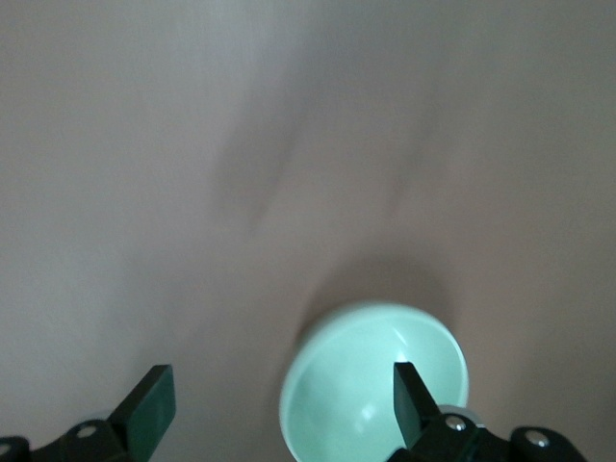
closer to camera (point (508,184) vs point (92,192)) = Point (92,192)
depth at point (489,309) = 32.2 cm
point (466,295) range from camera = 31.4 cm
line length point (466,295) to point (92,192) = 29.3 cm
